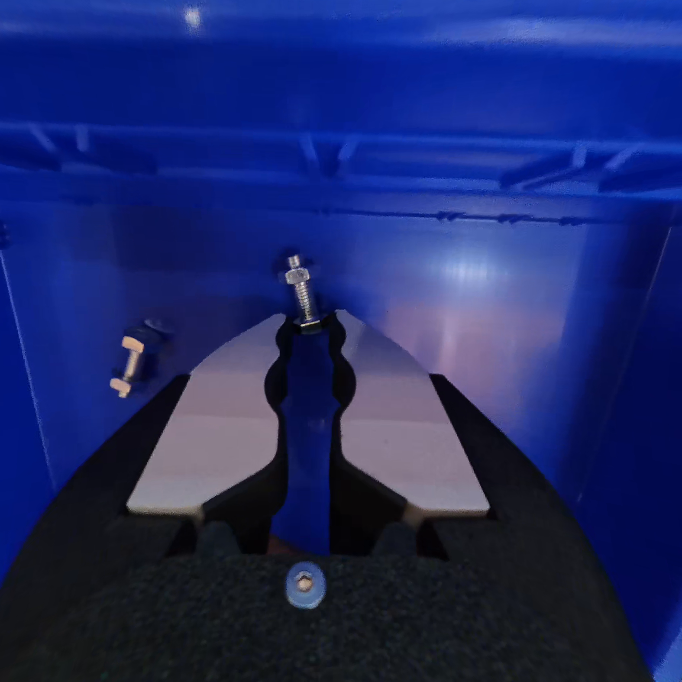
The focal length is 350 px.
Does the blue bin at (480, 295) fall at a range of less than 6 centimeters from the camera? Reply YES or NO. NO.
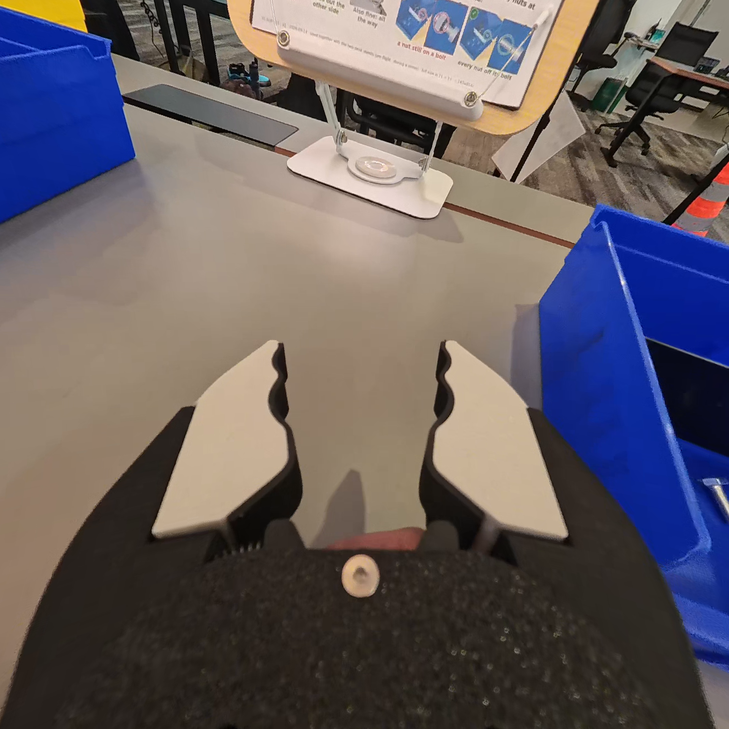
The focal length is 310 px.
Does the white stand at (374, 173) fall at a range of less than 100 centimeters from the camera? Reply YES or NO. YES.
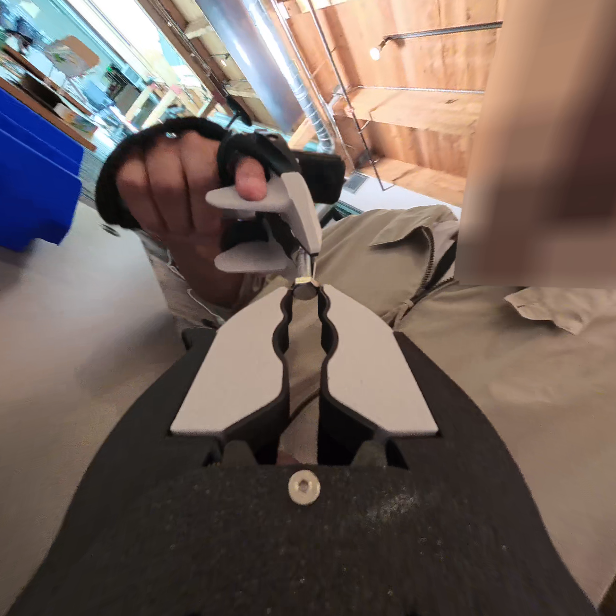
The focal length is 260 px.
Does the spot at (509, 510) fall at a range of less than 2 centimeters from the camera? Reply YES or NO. NO.
